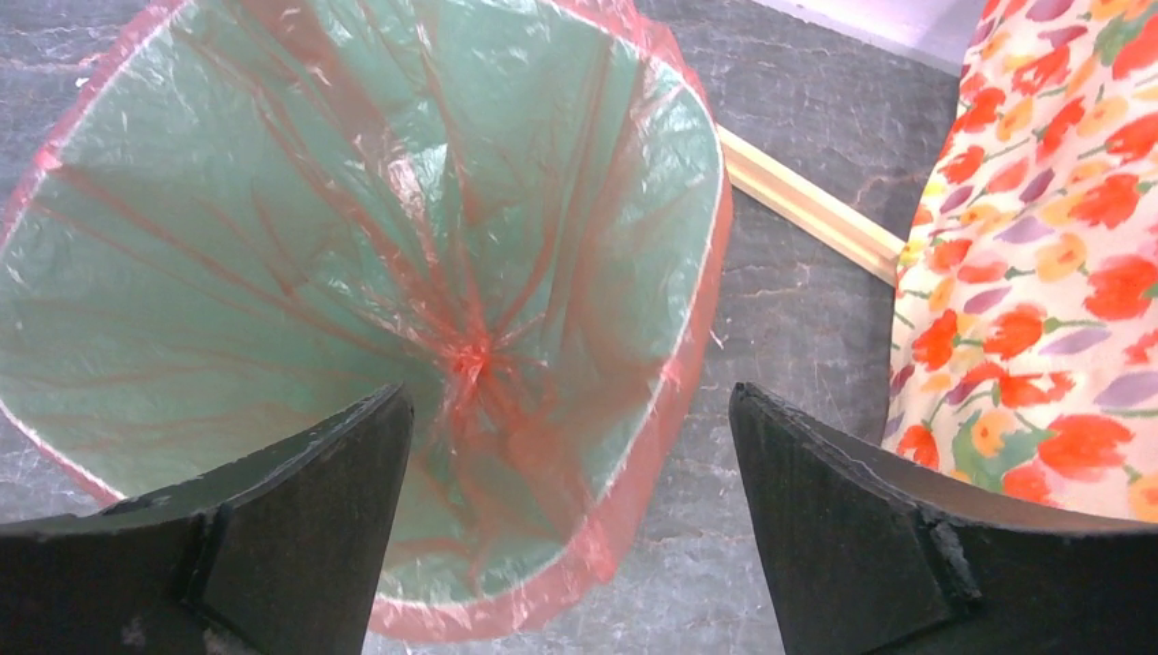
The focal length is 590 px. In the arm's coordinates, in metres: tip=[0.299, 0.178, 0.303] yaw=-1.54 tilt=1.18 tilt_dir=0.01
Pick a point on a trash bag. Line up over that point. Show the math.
Trash bag: at (363, 194)
Going straight down, the gripper lands at: (561, 428)
Gap right in the picture ≈ -0.102 m
Gap up in the picture ≈ 0.128 m
Picture right, in the arm's axes = (cos(yaw), sin(yaw)) = (cos(-1.54), sin(-1.54)) = (0.031, -1.000)
Picture up, in the arm's axes = (-sin(yaw), cos(yaw)) = (1.000, 0.031)
Move = gap right × picture right + gap up × picture up = -0.102 × (0.031, -1.000) + 0.128 × (1.000, 0.031) = (0.125, 0.106) m
Target = tip + move = (0.299, 0.178) + (0.125, 0.106) = (0.424, 0.284) m
Distance to move = √(0.125² + 0.106²) = 0.164 m
Lined up already (within 0.02 m)? 0.164 ≥ 0.02, so no
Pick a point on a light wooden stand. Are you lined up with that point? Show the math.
Light wooden stand: at (765, 178)
Going straight down, the gripper lands at: (561, 428)
Gap right in the picture ≈ 0.165 m
Gap up in the picture ≈ 0.222 m
Picture right, in the arm's axes = (cos(yaw), sin(yaw)) = (cos(-1.54), sin(-1.54)) = (0.031, -1.000)
Picture up, in the arm's axes = (-sin(yaw), cos(yaw)) = (1.000, 0.031)
Move = gap right × picture right + gap up × picture up = 0.165 × (0.031, -1.000) + 0.222 × (1.000, 0.031) = (0.227, -0.158) m
Target = tip + move = (0.299, 0.178) + (0.227, -0.158) = (0.526, 0.020) m
Distance to move = √(0.227² + (-0.158)²) = 0.277 m
Lined up (within 0.02 m)? 0.277 ≥ 0.02, so no
